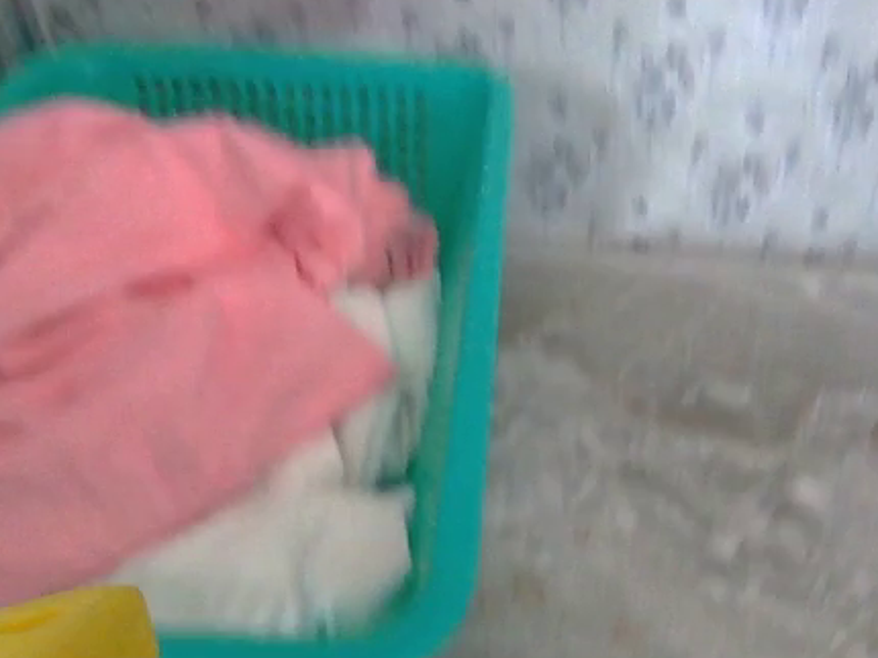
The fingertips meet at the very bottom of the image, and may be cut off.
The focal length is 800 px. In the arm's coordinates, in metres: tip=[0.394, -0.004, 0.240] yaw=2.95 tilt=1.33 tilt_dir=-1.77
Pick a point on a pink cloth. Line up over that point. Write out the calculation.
Pink cloth: pixel (119, 340)
Going straight down, the gripper lands: below the image
Offset right in the image ≈ -0.151 m
Offset up in the image ≈ 0.190 m
Image right, in the arm's axes = (cos(yaw), sin(yaw)) = (cos(2.95), sin(2.95)) = (-0.982, 0.190)
Image up, in the arm's axes = (-sin(yaw), cos(yaw)) = (-0.190, -0.982)
Move = offset right × image right + offset up × image up = -0.151 × (-0.982, 0.190) + 0.190 × (-0.190, -0.982) = (0.112, -0.215) m
New position = tip + move = (0.394, -0.004) + (0.112, -0.215) = (0.506, -0.219) m
Length of the move = √(0.112² + (-0.215)²) = 0.242 m
Lined up already (within 0.02 m)? 0.242 ≥ 0.02, so no
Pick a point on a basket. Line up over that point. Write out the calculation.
Basket: pixel (431, 119)
Going straight down, the gripper lands: below the image
Offset right in the image ≈ -0.043 m
Offset up in the image ≈ 0.368 m
Image right, in the arm's axes = (cos(yaw), sin(yaw)) = (cos(2.95), sin(2.95)) = (-0.982, 0.190)
Image up, in the arm's axes = (-sin(yaw), cos(yaw)) = (-0.190, -0.982)
Move = offset right × image right + offset up × image up = -0.043 × (-0.982, 0.190) + 0.368 × (-0.190, -0.982) = (-0.028, -0.370) m
New position = tip + move = (0.394, -0.004) + (-0.028, -0.370) = (0.366, -0.374) m
Length of the move = √((-0.028)² + (-0.370)²) = 0.371 m
Lined up already (within 0.02 m)? 0.371 ≥ 0.02, so no
